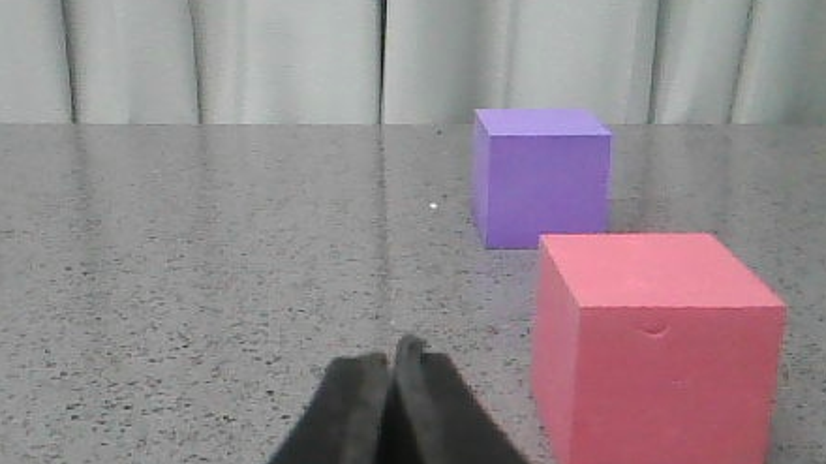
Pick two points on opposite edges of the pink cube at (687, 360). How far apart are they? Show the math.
Physical size ≈ 8.1 cm
Opposite edges: (534, 360), (778, 360)
Size in pixels = 778 - 534 = 244 px
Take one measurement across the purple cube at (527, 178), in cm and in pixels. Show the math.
Physical size ≈ 6.7 cm
Opposite edges: (474, 178), (607, 178)
Size in pixels = 607 - 474 = 133 px
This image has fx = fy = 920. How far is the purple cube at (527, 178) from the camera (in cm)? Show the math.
Distance = focal length * physical size / size in pixels = 920 * 6.7 / 133 = 46.3 cm
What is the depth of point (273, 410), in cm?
32.7
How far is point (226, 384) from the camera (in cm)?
34.3
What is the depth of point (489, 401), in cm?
33.3
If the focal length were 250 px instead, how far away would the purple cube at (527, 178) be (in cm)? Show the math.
Distance = focal length * physical size / size in pixels = 250 * 6.7 / 133 = 12.6 cm
